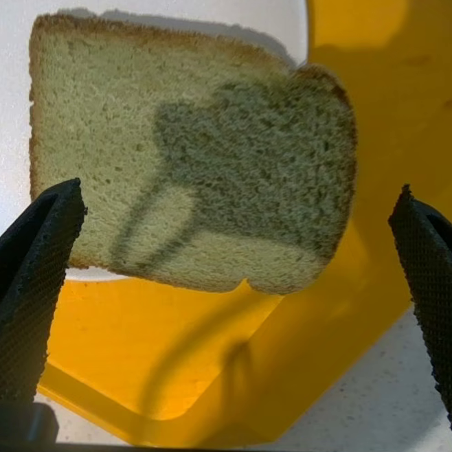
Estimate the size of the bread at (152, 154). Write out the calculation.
Actual size ≈ 12.4 cm
Edges: (32, 136), (353, 184)
Size in the image = √((353 − 32)² + (184 − 136)²) = 325 px
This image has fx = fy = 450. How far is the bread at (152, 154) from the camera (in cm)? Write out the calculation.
Distance = focal length × actual size / size in the image = 450 × 12.4 / 325 = 17.2 cm
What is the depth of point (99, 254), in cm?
18.7
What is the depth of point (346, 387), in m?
0.209
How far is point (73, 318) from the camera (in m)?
0.247
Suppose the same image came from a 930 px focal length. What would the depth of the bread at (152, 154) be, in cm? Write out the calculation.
Distance = focal length × actual size / size in the image = 930 × 12.4 / 325 = 35.5 cm
